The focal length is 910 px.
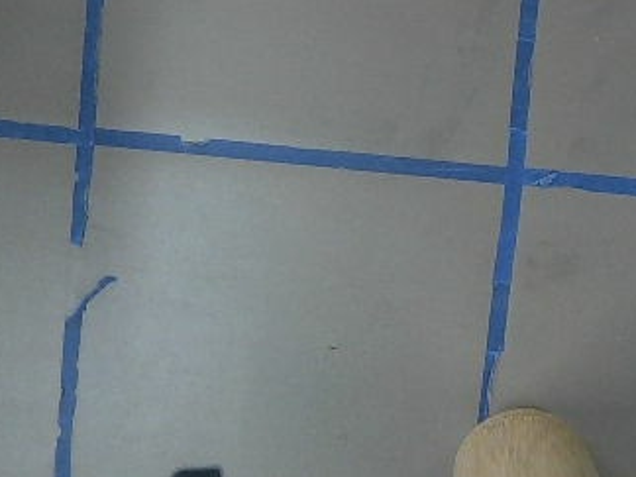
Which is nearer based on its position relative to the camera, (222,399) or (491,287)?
(491,287)

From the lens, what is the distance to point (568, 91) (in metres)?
0.49

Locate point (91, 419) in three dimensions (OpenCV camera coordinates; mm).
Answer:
(-131, 104, 566)

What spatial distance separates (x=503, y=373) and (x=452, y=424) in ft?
0.14

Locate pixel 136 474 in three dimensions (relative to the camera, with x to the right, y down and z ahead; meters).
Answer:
(-0.105, 0.137, 0.568)

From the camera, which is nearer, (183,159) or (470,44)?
(470,44)

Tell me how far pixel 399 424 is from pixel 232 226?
0.15 meters

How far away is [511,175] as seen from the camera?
50.0 centimetres

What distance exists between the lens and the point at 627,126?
485 mm

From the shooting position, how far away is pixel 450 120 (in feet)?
1.64

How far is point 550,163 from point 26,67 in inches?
11.90

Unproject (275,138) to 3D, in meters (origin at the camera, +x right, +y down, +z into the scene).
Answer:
(-0.024, -0.057, 0.518)

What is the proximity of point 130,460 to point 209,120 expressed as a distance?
0.676 feet

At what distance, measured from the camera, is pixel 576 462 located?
0.47 meters

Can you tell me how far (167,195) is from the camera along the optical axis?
534mm

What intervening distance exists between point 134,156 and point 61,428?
168 millimetres

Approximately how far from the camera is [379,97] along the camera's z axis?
0.50 m

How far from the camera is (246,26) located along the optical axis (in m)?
0.51

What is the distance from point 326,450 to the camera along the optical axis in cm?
54.7

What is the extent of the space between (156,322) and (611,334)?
262 mm

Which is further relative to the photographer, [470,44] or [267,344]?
[267,344]
